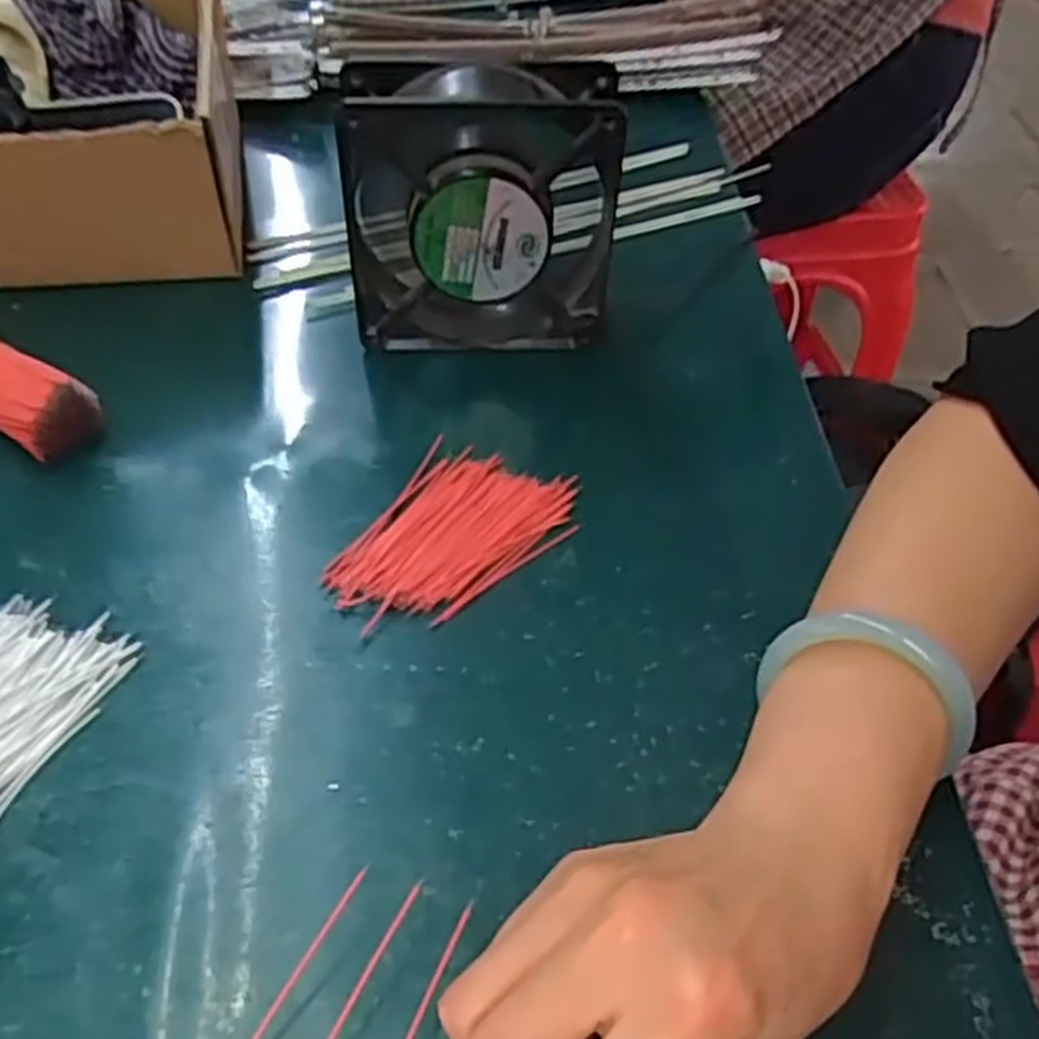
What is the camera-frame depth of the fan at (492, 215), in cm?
44.8
